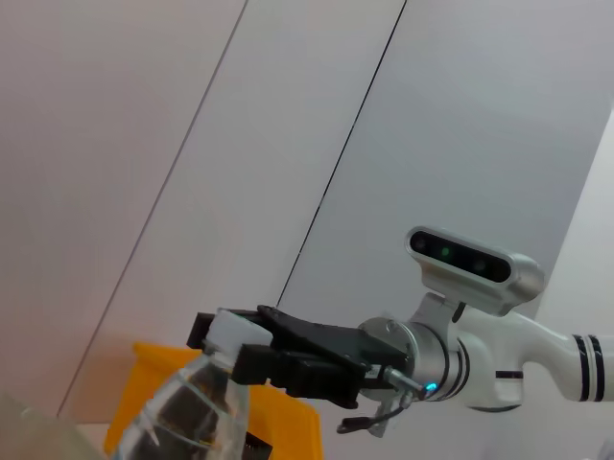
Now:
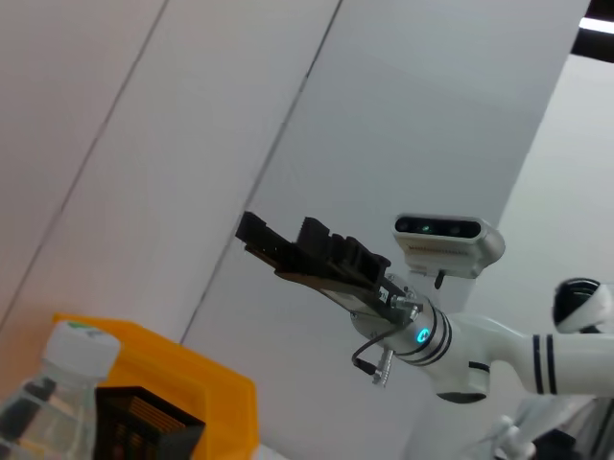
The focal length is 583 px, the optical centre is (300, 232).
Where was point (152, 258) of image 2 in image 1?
[219, 291]
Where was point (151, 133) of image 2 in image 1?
[217, 175]
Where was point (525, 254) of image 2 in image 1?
[599, 283]
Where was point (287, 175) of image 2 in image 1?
[345, 209]
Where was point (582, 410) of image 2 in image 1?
out of view
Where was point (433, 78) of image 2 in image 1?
[487, 109]
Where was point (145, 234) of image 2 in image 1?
[213, 268]
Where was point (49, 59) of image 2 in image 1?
[128, 114]
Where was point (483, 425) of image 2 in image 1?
out of view
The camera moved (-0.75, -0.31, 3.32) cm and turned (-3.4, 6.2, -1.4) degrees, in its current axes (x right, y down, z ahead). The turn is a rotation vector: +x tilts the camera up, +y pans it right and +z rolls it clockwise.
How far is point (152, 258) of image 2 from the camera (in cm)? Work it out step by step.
In image 1: (219, 291)
Lens distortion: small
With the camera's turn undone = (219, 291) rotated by (3.4, -6.2, 1.4) degrees = (153, 254)
Shift in y = 254 - 258 = -4 px, too small to triangulate
Estimated depth ≈ 80.1 cm
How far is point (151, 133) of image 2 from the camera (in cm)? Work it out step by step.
In image 1: (217, 175)
Lens distortion: small
With the camera's turn undone = (217, 175) rotated by (3.4, -6.2, 1.4) degrees = (152, 135)
Shift in y = 135 - 133 = 2 px, too small to triangulate
Estimated depth ≈ 69.6 cm
